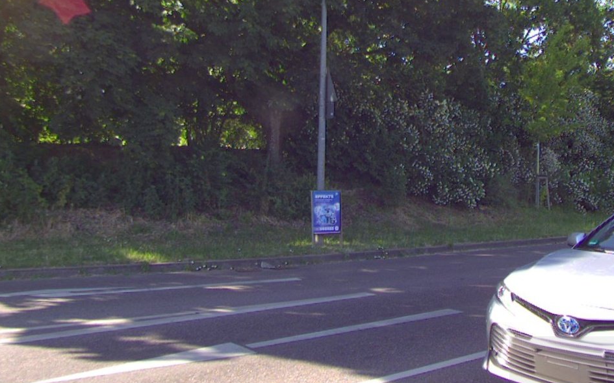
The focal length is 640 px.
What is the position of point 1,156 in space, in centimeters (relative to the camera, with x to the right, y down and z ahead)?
(-633, -70, 1367)

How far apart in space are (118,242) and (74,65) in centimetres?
332

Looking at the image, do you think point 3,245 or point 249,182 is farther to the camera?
point 249,182

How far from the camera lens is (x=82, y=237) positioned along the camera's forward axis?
42.3 ft

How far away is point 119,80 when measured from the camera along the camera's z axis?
1278 centimetres

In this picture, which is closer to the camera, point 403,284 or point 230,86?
point 403,284

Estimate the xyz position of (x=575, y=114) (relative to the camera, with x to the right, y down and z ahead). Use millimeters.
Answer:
(11242, -3101, 26446)

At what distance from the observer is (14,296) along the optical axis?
844 centimetres

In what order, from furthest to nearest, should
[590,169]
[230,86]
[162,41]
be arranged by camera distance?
[590,169], [230,86], [162,41]

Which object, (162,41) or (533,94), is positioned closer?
(162,41)

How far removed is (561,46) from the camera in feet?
79.5

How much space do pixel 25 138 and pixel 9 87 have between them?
11.4 ft

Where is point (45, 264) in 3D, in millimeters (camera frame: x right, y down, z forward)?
(-4157, 1121, 10491)

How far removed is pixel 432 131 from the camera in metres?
20.8

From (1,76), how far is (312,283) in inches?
486

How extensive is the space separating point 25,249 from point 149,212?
124 inches

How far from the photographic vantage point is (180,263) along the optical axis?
11236 mm

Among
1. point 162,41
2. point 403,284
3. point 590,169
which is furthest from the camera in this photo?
point 590,169

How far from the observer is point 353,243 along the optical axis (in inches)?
544

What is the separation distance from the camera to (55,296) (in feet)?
27.7

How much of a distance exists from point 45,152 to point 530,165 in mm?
17086

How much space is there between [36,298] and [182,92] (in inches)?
287

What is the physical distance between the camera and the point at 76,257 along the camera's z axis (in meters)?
10.9
